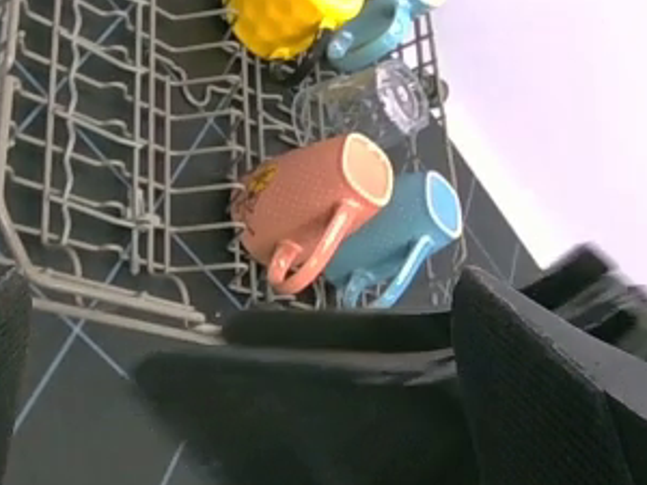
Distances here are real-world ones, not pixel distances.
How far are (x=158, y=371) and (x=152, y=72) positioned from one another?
0.42 meters

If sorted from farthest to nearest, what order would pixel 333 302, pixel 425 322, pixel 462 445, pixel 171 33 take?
pixel 333 302
pixel 171 33
pixel 425 322
pixel 462 445

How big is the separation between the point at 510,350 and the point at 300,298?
55.4 cm

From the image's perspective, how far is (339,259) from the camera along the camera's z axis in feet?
2.20

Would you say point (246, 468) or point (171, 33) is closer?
point (246, 468)

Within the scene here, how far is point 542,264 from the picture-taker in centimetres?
108.6

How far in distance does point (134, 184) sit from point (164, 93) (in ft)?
0.29

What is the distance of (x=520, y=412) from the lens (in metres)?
0.12

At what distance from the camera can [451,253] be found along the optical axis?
897 millimetres

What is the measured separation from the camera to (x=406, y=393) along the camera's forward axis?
188 mm

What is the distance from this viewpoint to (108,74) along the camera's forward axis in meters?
0.56

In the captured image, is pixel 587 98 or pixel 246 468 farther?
pixel 587 98

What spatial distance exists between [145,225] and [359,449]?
1.250ft

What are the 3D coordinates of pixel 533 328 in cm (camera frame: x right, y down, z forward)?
(2.9, 1.2, 11.9)

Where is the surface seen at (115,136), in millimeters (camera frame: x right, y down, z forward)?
(-137, -70, 546)

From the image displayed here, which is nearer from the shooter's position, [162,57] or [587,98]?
[162,57]

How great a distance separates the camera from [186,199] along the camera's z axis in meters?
0.60

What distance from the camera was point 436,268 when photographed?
2.833ft

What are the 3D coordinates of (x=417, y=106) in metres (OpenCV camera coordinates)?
(0.077, -0.113, 0.706)

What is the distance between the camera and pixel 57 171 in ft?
1.67

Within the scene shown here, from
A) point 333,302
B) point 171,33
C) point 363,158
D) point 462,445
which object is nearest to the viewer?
point 462,445

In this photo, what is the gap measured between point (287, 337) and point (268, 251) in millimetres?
339

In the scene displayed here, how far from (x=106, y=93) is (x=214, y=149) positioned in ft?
0.33
